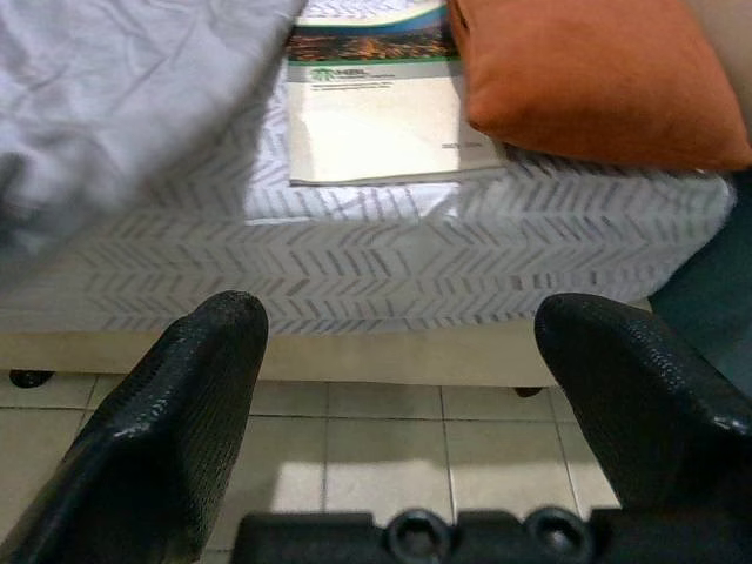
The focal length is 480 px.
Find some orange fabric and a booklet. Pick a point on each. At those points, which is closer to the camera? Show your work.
Orange fabric: at (606, 81), depth ≈ 34.9 cm
Booklet: at (374, 82), depth ≈ 49.7 cm
Compare the depths: 34.9 < 49.7
Answer: orange fabric
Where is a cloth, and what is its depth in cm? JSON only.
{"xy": [115, 87], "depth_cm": 46.8}
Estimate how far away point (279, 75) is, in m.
0.498
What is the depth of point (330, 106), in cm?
47.2
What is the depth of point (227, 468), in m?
0.082
